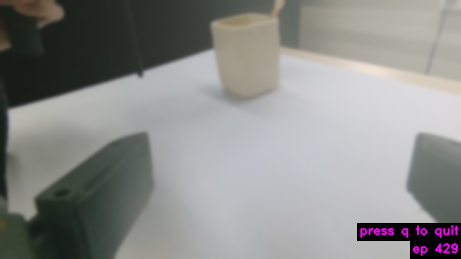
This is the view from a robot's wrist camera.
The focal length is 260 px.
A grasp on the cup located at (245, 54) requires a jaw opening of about 9.7 cm.
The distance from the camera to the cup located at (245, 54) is 37.0 cm.
